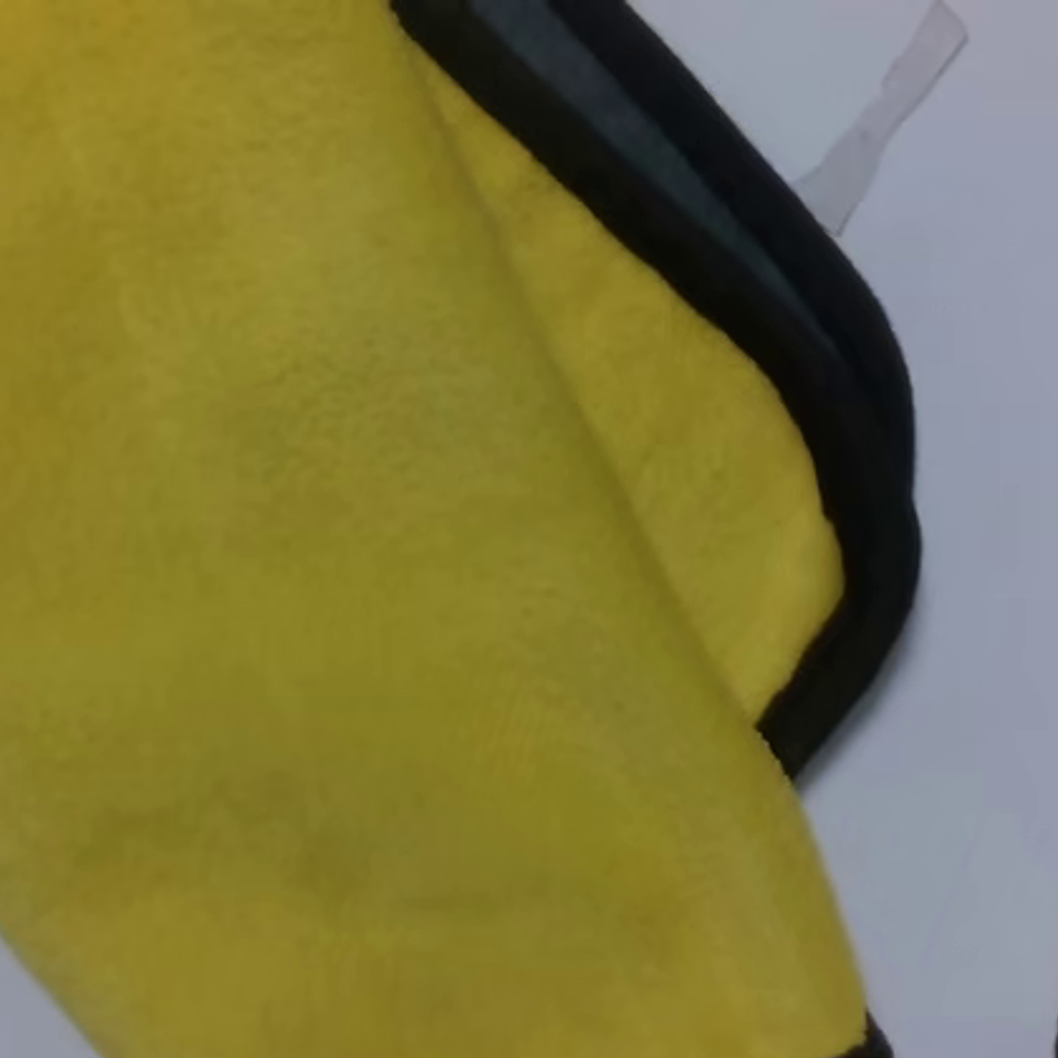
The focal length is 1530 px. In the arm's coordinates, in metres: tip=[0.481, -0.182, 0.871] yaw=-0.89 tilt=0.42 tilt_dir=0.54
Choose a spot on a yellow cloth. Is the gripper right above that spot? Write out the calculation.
Yellow cloth: at (89, 377)
Where the gripper would land: (373, 833)
Error right in the image ≈ -0.039 m
Error up in the image ≈ 0.063 m
Image right, in the arm's axes = (cos(yaw), sin(yaw)) = (cos(-0.89), sin(-0.89)) = (0.629, -0.777)
Image up, in the arm's axes = (-sin(yaw), cos(yaw)) = (0.777, 0.629)
Move = error right × image right + error up × image up = -0.039 × (0.629, -0.777) + 0.063 × (0.777, 0.629) = (0.024, 0.070) m
Goal = tip + move = (0.481, -0.182) + (0.024, 0.070) = (0.505, -0.112) m
Length of the move = √(0.024² + 0.070²) = 0.074 m
Lined up (within 0.02 m)? 0.074 ≥ 0.02, so no
